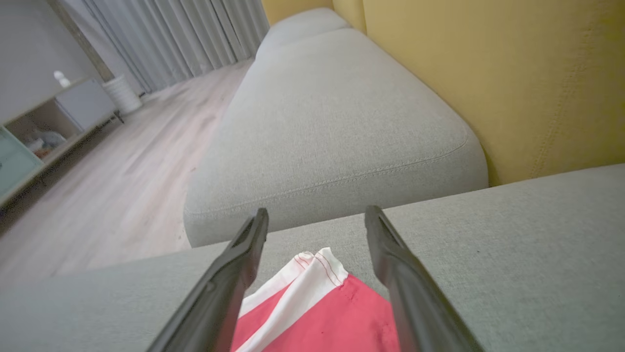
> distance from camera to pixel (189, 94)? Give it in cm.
Roughly 252.7 centimeters from the viewpoint.
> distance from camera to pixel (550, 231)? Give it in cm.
Roughly 20.2 centimeters from the viewpoint.
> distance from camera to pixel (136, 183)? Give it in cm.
Roughly 135.2 centimeters from the viewpoint.
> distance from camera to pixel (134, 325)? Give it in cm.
Roughly 23.6 centimeters from the viewpoint.
